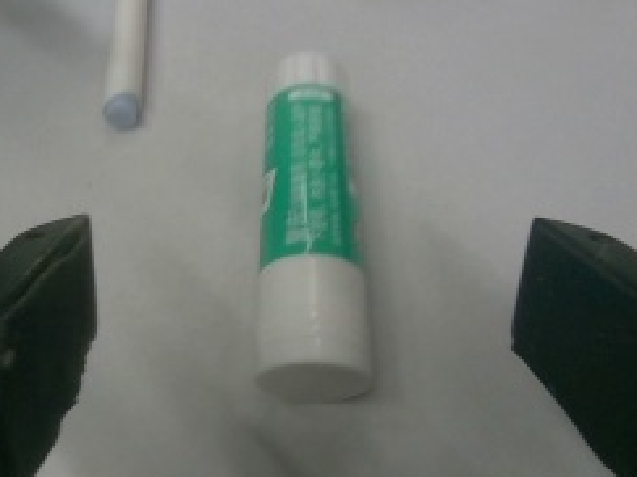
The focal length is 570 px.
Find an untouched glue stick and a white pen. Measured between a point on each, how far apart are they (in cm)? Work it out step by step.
Untouched glue stick: at (313, 310), depth ≈ 12.1 cm
White pen: at (132, 17), depth ≈ 21.3 cm
Offset across the image ≈ 11.1 cm
Depth offset = 21.3 - 12.1 = 9.2 cm
Straight-line distance = sqrt(offset across the image^2 + depth offset^2) = sqrt(11.1^2 + 9.2^2) = 14.4 cm
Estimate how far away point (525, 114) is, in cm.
17.8
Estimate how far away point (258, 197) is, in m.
0.171
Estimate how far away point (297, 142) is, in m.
0.149
